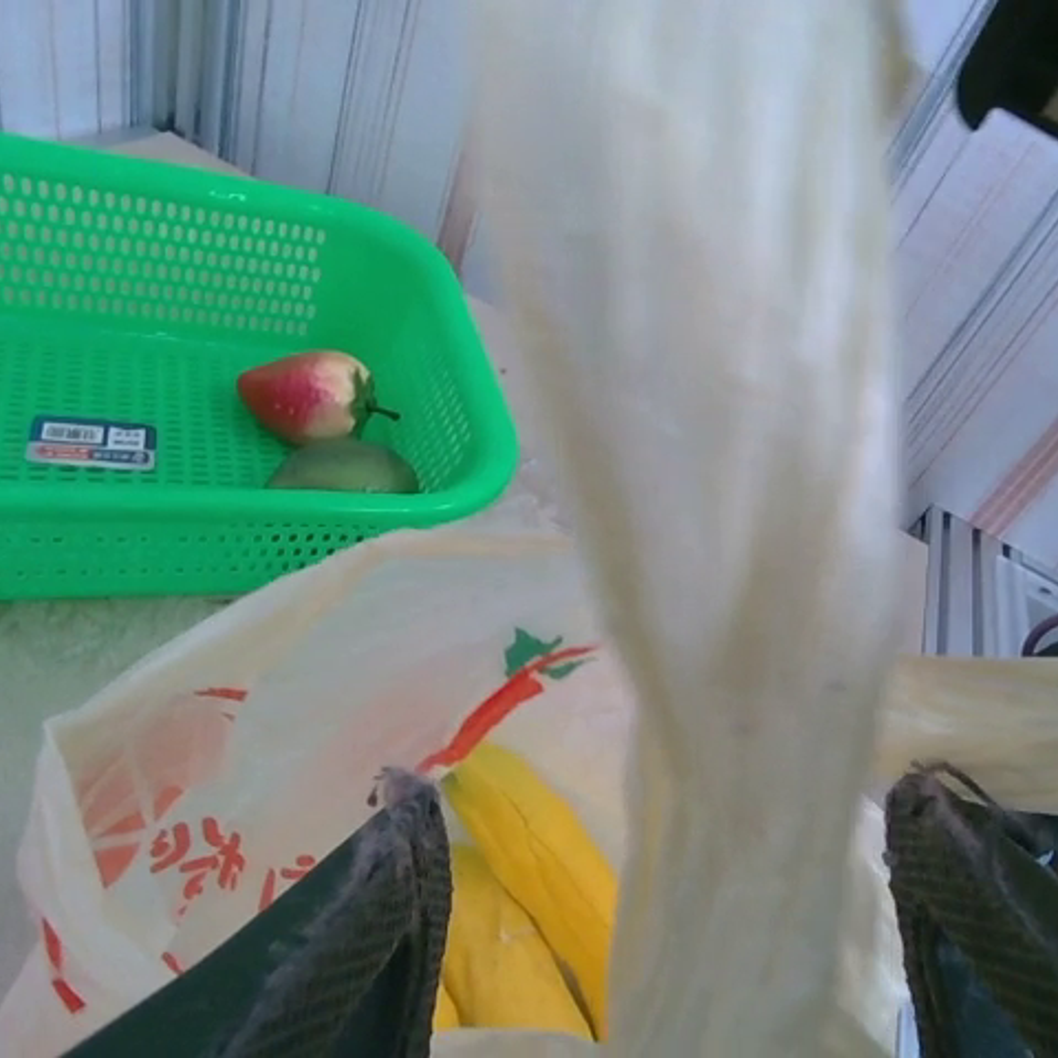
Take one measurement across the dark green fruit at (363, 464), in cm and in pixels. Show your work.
Physical span: about 6.2 cm
Edges: (284, 461), (412, 467)
Span in the image = sqrt((412 - 284)^2 + (467 - 461)^2) = 128 px
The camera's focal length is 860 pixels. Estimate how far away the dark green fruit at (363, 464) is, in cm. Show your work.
Depth = focal length * physical span / span in the image = 860 * 6.2 / 128 = 41.7 cm
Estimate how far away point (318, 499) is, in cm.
34.9
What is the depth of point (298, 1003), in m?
0.06
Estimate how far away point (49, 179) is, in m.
0.44
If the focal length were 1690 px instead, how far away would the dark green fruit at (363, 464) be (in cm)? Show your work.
Depth = focal length * physical span / span in the image = 1690 * 6.2 / 128 = 81.9 cm
